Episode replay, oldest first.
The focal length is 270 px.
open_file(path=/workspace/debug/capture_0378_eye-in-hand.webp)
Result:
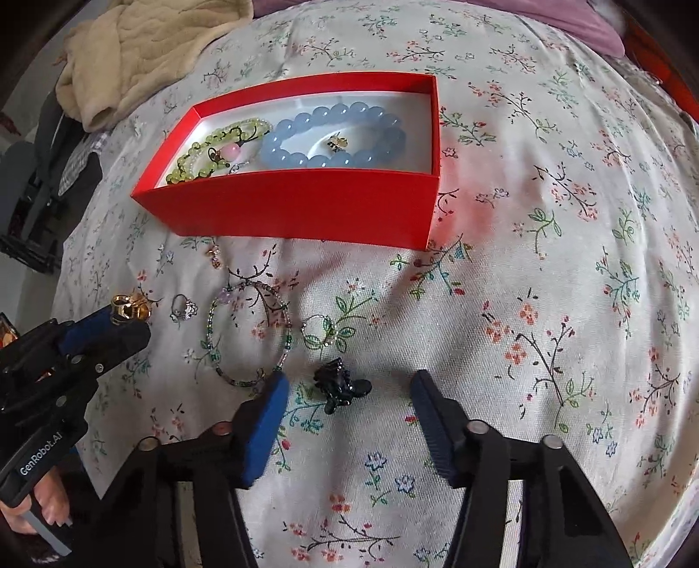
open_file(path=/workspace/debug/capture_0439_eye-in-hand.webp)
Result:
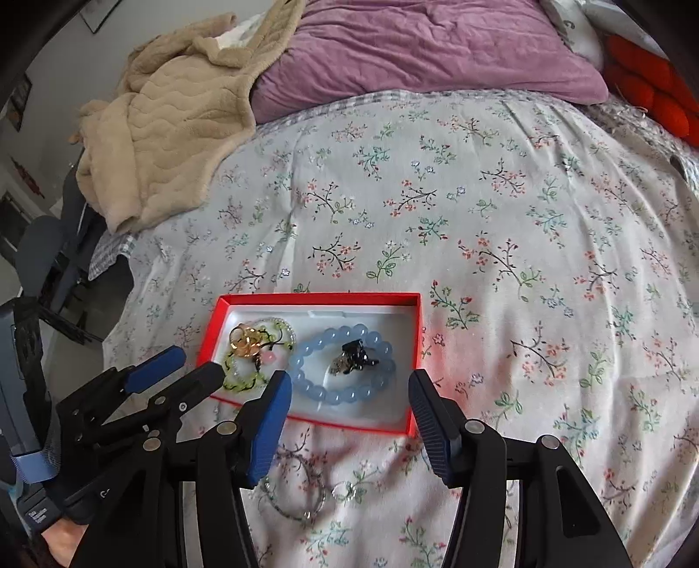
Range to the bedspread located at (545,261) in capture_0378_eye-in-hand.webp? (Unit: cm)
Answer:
approx. 11.7 cm
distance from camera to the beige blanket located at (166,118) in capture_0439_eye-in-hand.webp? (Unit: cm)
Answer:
approx. 46.2 cm
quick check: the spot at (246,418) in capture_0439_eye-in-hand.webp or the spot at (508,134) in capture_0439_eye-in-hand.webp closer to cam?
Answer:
the spot at (246,418) in capture_0439_eye-in-hand.webp
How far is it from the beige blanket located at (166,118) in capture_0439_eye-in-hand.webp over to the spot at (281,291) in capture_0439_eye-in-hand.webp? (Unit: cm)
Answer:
approx. 67.4 cm
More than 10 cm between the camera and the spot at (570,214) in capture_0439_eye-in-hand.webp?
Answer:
yes
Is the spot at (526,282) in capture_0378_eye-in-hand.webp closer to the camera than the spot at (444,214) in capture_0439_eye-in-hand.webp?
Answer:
yes
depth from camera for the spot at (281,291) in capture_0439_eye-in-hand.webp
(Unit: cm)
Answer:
approx. 28.1 cm
